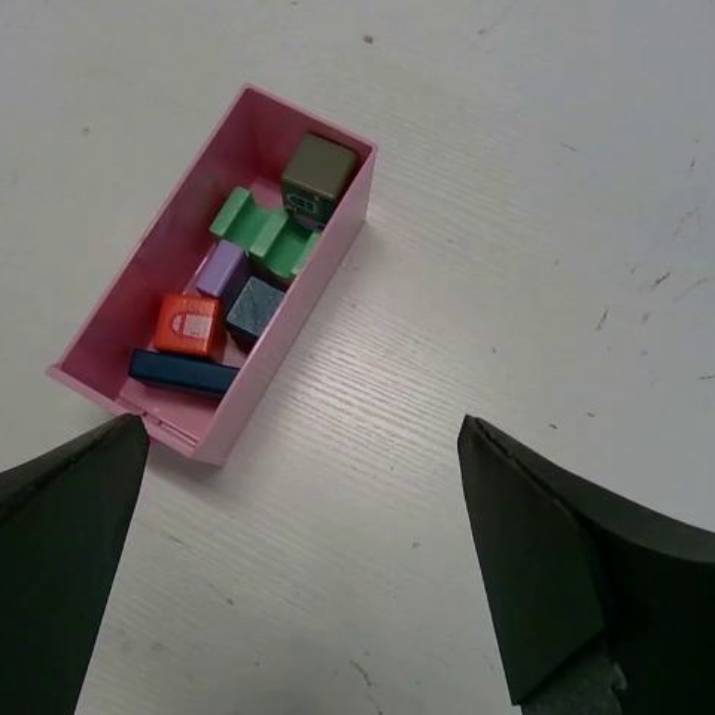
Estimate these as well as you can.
The dark blue cube seen at (253, 310) and the green block seen at (262, 231) differ in distance from the gripper's fingertips, and the farther object is the green block.
Direction to move the gripper sideways, away from the red cube seen at (189, 326): right.
In the image, the sideways direction away from the long dark blue brick seen at (183, 374) for the gripper is right.
The horizontal direction the dark brown cube seen at (316, 172) must move in the image to reach the long dark blue brick seen at (183, 374) is left.
Sliding the long dark blue brick seen at (183, 374) over to the green block seen at (262, 231) would move it in the image in this vertical direction: up.
